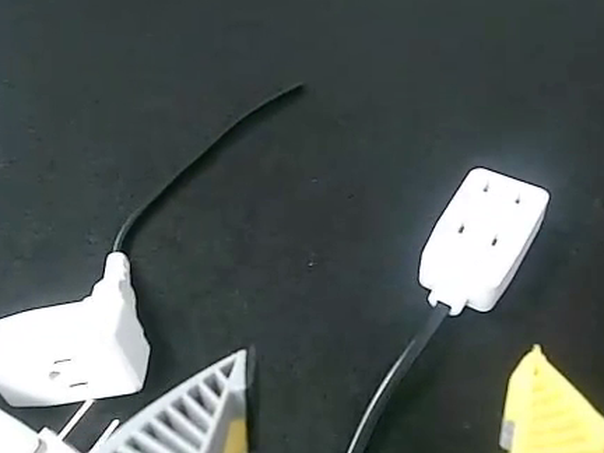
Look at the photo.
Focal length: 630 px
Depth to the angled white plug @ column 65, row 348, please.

About 20.9 cm.

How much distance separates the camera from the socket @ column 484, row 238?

About 23.5 cm.

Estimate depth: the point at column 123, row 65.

About 35.9 cm.

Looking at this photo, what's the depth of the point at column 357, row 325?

About 24.2 cm.

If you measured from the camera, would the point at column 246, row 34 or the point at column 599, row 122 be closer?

The point at column 599, row 122.

